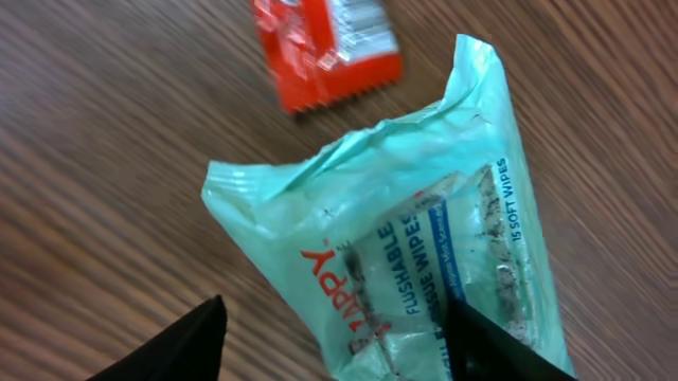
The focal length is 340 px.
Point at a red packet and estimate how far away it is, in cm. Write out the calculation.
Pixel: (322, 48)
Opposite edges: (267, 59), (389, 21)
Span in pixels = √((389 − 267)² + (59 − 21)²) = 128 px
Physical span ≈ 3.3 cm
Depth = focal length × physical span / span in pixels = 340 × 3.3 / 128 = 8.8 cm
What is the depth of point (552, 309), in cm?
11.5
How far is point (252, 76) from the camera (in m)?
0.095
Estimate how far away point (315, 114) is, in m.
0.099
